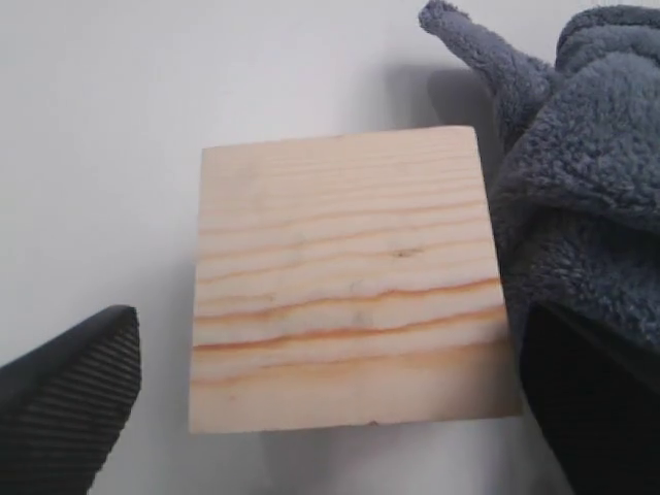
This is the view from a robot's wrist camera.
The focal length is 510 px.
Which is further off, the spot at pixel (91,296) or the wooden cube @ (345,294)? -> The spot at pixel (91,296), it's more distant.
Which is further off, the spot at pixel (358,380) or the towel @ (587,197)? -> The towel @ (587,197), it's more distant.
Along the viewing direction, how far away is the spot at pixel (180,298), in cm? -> About 21.7 cm from the camera.
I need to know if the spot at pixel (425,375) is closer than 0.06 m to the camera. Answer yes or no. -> No.
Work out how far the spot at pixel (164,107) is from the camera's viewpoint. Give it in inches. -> Approximately 9.8 in.
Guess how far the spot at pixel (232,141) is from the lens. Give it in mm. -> About 239 mm.
